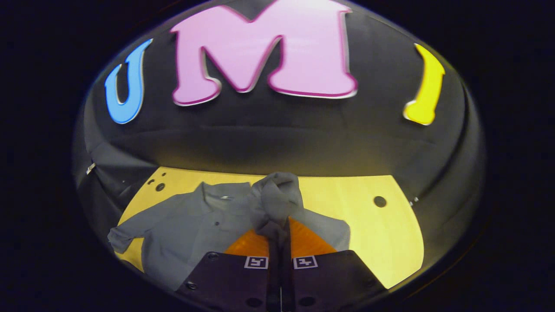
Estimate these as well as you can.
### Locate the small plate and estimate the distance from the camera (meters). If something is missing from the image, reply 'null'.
null

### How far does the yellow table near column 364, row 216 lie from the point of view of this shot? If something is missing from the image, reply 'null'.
approx. 0.324 meters

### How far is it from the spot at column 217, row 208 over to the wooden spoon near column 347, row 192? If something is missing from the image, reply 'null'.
null

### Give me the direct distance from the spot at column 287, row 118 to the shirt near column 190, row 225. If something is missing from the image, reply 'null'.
approx. 0.415 meters

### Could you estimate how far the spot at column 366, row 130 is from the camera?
approx. 0.290 meters

